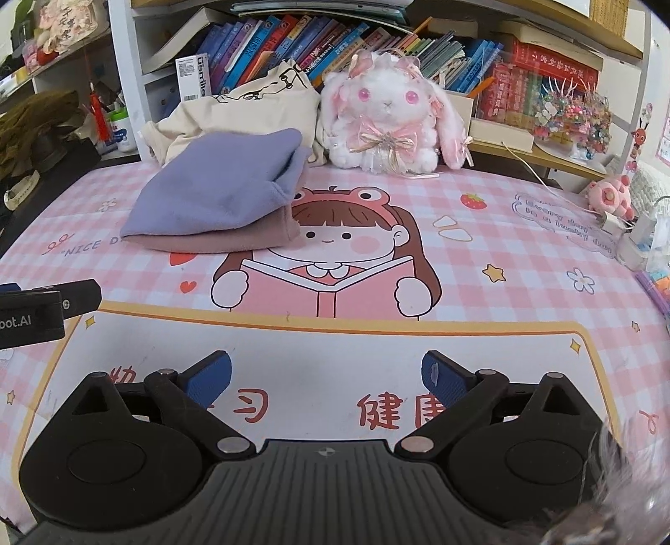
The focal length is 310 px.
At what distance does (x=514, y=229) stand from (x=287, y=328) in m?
0.293

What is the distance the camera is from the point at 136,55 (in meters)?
0.365

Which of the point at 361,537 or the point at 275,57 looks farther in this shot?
the point at 275,57

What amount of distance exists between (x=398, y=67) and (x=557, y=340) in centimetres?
35.3

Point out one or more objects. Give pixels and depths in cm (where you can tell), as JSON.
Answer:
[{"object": "crumpled cream garment", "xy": [251, 109], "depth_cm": 42.8}, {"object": "pink toy", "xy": [612, 195]}, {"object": "folded purple garment", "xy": [222, 197]}, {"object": "white plush rabbit", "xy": [390, 113], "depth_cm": 35.2}, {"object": "folded dusty-pink garment", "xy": [235, 241], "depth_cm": 29.1}]

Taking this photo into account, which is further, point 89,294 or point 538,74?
point 538,74

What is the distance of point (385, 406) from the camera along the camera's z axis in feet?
0.624

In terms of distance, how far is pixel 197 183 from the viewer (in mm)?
311

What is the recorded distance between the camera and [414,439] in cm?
5.8

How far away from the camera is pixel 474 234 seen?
1.043ft

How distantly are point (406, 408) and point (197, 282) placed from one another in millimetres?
208

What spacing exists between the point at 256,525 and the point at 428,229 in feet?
1.067

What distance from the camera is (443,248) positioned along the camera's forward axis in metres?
0.301

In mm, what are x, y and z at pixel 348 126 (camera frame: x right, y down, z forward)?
(33, -205, 385)

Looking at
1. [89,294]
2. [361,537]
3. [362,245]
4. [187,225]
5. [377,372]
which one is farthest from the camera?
[362,245]

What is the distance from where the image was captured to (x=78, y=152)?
0.487 m

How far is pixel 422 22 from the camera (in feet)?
1.237

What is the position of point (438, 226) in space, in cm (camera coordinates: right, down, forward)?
(12.7, -5.8, 32.7)
